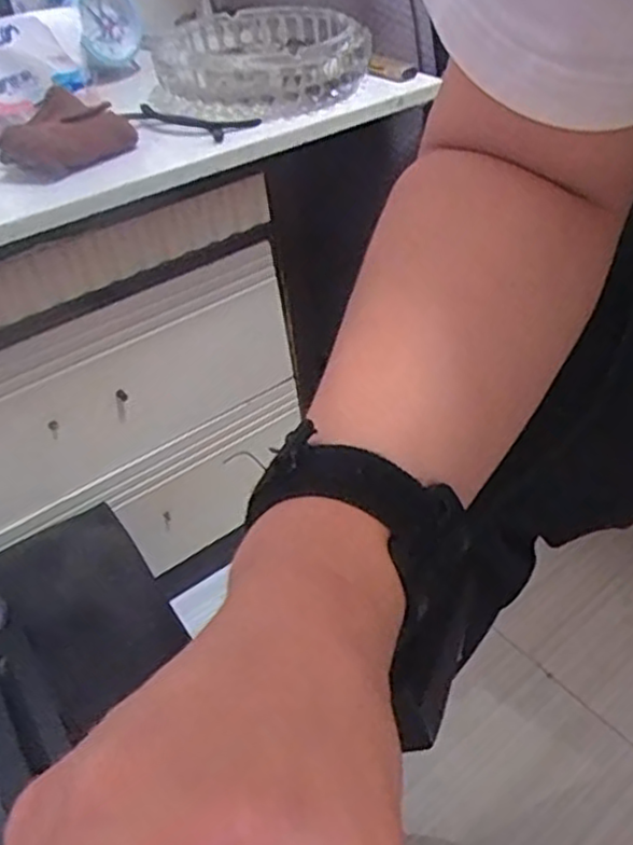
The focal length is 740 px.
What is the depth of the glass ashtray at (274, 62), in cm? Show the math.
Endpoints: (152, 63), (371, 56)
Actual span ≈ 20.0 cm
Apparent span = √((371 − 152)² + (63 − 56)²) = 219 px
Depth = focal length × actual span ÷ apparent span = 740 × 20.0 ÷ 219 = 67.6 cm
